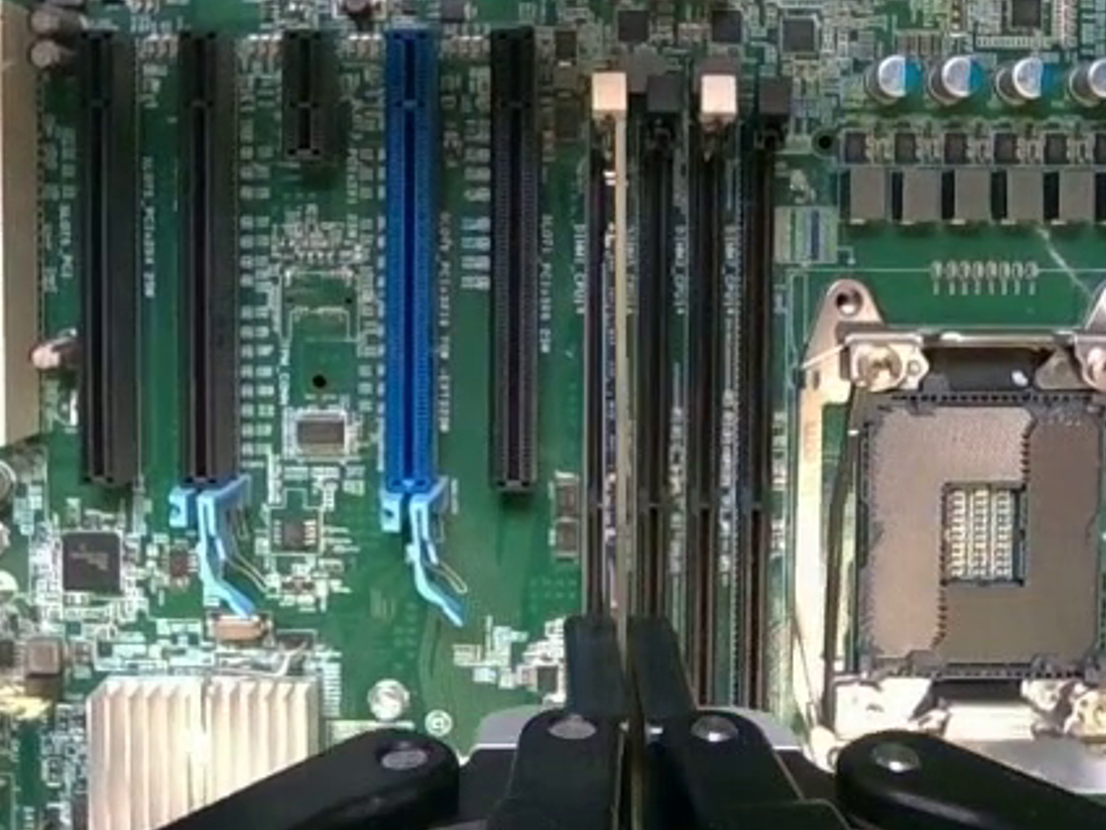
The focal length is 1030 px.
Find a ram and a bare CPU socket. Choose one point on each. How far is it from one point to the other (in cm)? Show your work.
Ram: at (611, 358), depth: about 20.8 cm
Bare CPU socket: at (987, 528), depth: about 20.9 cm
Difference in the image plane: about 8.5 cm
Depth difference = 20.9 - 20.8 = 0.1 cm
Distance = sqrt(difference in the image plane^2 + depth difference^2) = sqrt(8.5^2 + 0.1^2) = 8.5 cm
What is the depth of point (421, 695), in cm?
21.0
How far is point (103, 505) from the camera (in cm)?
21.0
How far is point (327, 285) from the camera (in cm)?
20.9
